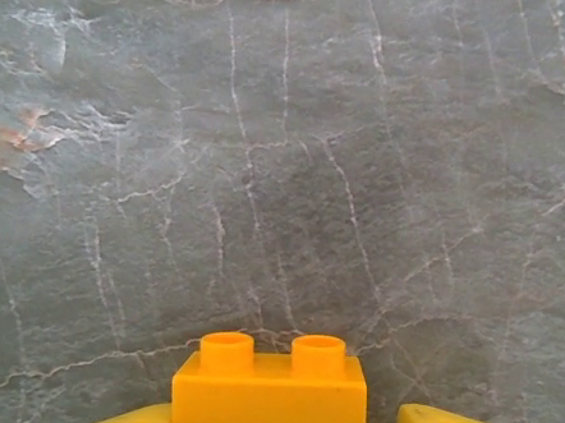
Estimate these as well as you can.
What depth does the camera see the orange brick at pixel (266, 409) at?
=> 7.7 cm
What's the as-the-crow-flies distance from point (0, 293) to the orange brick at pixel (266, 409)?
=> 5.8 cm
Point (54, 114) from point (370, 275), distance?
=> 6.7 cm
depth of point (455, 242)
=> 9.2 cm
